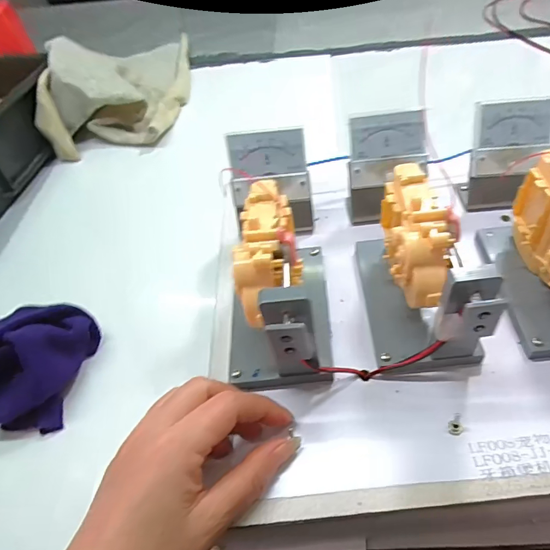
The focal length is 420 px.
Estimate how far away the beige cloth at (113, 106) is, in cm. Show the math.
Edges: (35, 98), (189, 98)
True span ≈ 24.3 cm
Span in the image = 189 - 35 = 154 px
Depth = focal length × true span / span in the image = 420 × 24.3 / 154 = 66.3 cm
